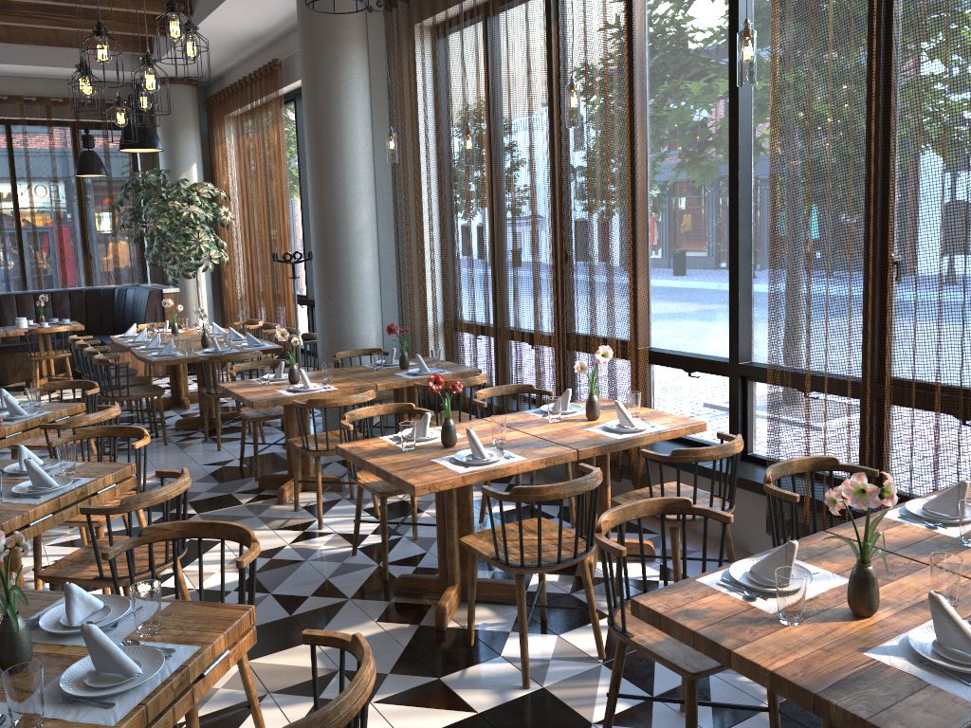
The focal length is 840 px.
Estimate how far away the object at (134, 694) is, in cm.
201.4
